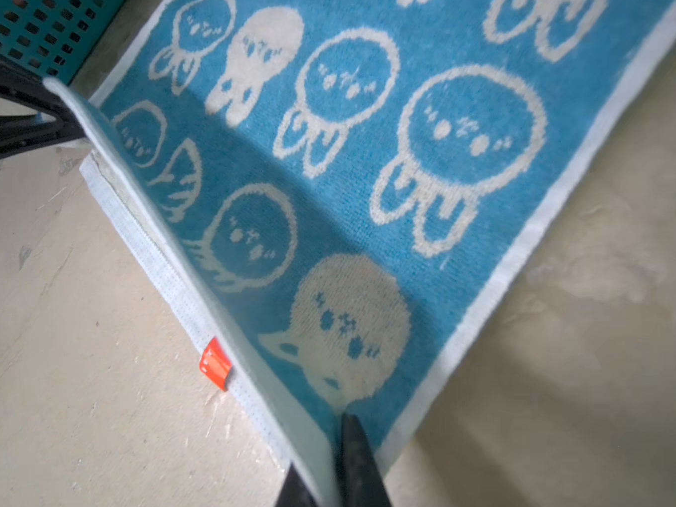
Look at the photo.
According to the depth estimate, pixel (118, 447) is 16.9 cm from the camera.
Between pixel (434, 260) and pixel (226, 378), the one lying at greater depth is pixel (226, 378).
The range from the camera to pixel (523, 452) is 10.2 cm.
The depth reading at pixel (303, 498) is 6.7 cm.
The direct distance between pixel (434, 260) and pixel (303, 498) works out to 7.8 cm.
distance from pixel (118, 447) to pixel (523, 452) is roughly 18.2 cm
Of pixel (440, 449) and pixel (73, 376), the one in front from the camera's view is pixel (440, 449).
